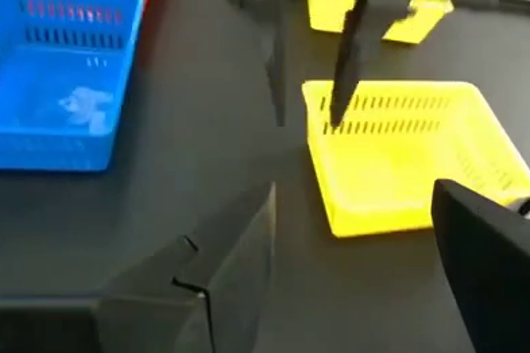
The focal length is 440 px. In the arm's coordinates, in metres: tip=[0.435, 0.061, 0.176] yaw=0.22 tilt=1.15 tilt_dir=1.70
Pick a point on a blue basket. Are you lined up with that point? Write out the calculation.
Blue basket: at (10, 103)
Going straight down, the gripper lands: below the image
Error right in the image ~ -0.211 m
Error up in the image ~ 0.176 m
Image right, in the arm's axes = (cos(yaw), sin(yaw)) = (cos(0.22), sin(0.22)) = (0.976, 0.218)
Image up, in the arm's axes = (-sin(yaw), cos(yaw)) = (-0.218, 0.976)
Move = error right * image right + error up * image up = -0.211 * (0.976, 0.218) + 0.176 * (-0.218, 0.976) = (-0.244, 0.126) m
New position = tip + move = (0.435, 0.061) + (-0.244, 0.126) = (0.191, 0.187) m
Length of the move = sqrt((-0.244)**2 + 0.126**2) = 0.275 m
Lined up (within 0.02 m)? 0.275 >= 0.02, so no
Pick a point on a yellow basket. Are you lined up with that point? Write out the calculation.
Yellow basket: at (421, 134)
Going straight down, the gripper lands: below the image
Error right in the image ~ 0.109 m
Error up in the image ~ 0.207 m
Image right, in the arm's axes = (cos(yaw), sin(yaw)) = (cos(0.22), sin(0.22)) = (0.976, 0.218)
Image up, in the arm's axes = (-sin(yaw), cos(yaw)) = (-0.218, 0.976)
Move = error right * image right + error up * image up = 0.109 * (0.976, 0.218) + 0.207 * (-0.218, 0.976) = (0.061, 0.226) m
New position = tip + move = (0.435, 0.061) + (0.061, 0.226) = (0.496, 0.287) m
Length of the move = sqrt(0.061**2 + 0.226**2) = 0.234 m
Lined up (within 0.02 m)? 0.234 >= 0.02, so no
